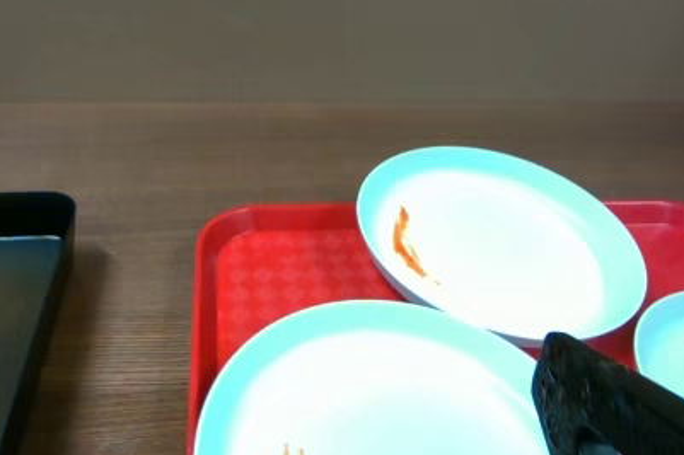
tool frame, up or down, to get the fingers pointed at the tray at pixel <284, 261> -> down
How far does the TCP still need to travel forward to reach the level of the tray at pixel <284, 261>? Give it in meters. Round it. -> 0.24 meters
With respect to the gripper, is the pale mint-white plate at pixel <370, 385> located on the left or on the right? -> right
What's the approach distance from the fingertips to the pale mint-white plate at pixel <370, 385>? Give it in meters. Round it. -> 0.14 meters
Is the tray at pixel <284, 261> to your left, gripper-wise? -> nope
